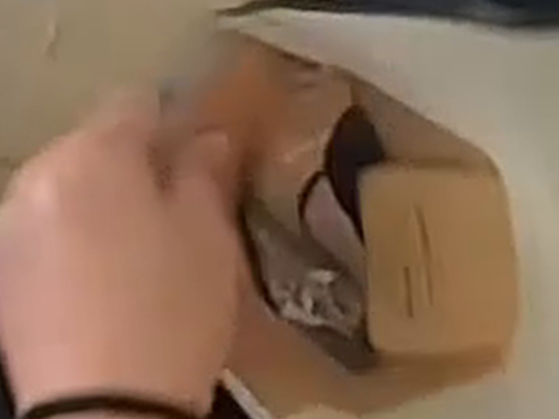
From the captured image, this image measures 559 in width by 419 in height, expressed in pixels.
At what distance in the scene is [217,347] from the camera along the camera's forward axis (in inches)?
18.11

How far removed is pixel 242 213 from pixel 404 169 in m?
0.068

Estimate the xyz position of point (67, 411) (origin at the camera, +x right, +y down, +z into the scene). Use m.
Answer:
(-0.058, 0.056, 0.450)

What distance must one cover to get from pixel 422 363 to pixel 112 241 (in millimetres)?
118

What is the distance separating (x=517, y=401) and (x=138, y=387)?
4.74 inches

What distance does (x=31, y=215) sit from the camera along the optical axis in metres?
0.474

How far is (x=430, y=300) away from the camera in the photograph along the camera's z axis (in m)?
0.519

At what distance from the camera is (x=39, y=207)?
1.549ft

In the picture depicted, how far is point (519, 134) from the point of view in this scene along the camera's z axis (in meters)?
0.480

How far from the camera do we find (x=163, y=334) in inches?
17.81

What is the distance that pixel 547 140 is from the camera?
18.81 inches

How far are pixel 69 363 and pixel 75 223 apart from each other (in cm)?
4.0

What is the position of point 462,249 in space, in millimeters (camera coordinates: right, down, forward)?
(59, 13, 511)

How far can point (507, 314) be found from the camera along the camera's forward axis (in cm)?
50.0

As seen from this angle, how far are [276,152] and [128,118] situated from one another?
8.7 cm

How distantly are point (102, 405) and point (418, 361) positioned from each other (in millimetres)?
121

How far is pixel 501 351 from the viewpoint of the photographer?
1.642 feet

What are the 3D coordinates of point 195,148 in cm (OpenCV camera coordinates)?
(-2.6, -1.9, 50.2)
